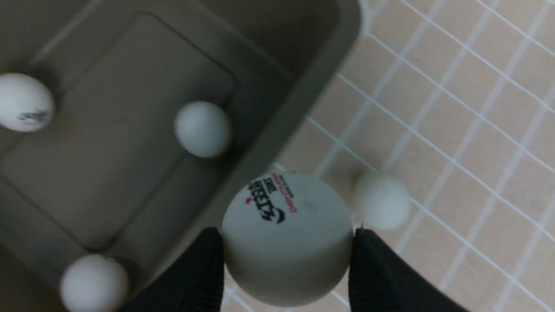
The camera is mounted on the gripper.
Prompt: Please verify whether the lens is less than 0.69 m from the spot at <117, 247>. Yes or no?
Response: yes

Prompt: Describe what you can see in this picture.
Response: A white ball with black and red printing is between two dark gripper fingers, above a dark tray with other white balls in it and a tiled surface with one more white ball on it.

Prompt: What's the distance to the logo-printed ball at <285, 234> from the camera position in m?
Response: 0.102 m

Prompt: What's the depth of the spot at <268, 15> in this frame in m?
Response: 0.284 m

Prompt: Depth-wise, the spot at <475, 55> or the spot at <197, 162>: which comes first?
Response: the spot at <197, 162>

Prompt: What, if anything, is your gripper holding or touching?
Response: I'm holding a white ball with black and red printing on it.

